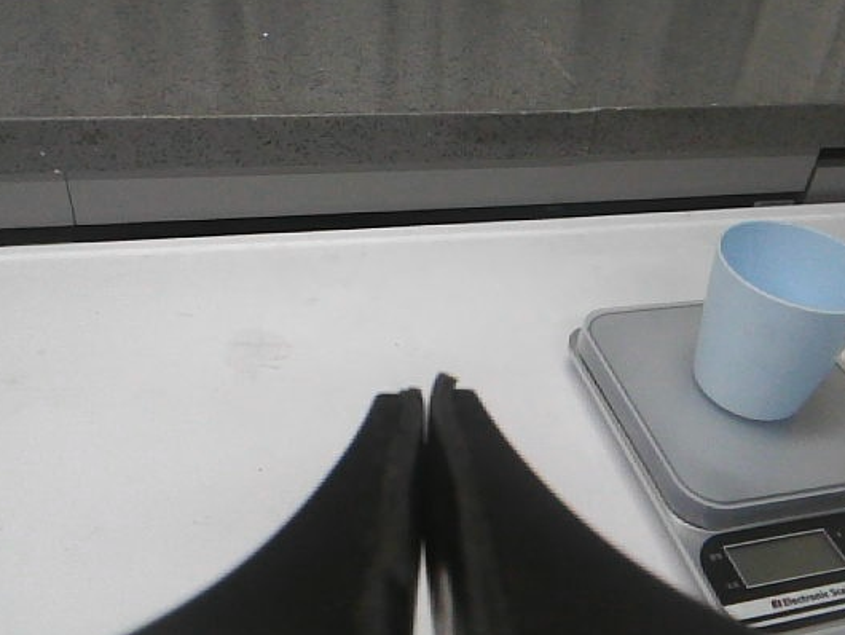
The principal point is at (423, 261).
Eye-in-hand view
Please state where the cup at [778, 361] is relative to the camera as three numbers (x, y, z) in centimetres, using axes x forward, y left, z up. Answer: (37.5, -16.9, -4.8)
